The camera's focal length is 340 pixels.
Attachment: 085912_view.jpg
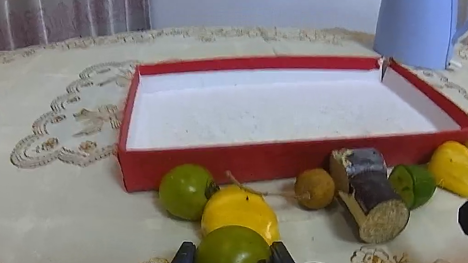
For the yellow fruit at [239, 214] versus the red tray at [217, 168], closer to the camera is the yellow fruit.
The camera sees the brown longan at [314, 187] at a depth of 21 centimeters.
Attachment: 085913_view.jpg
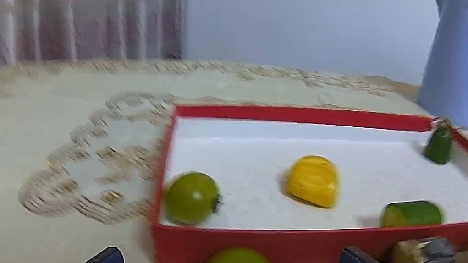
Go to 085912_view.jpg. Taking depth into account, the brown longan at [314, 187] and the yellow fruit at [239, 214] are 6 centimeters apart.
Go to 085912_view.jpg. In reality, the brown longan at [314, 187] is 3 centimeters wide.
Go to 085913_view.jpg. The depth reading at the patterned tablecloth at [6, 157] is 29 centimeters.
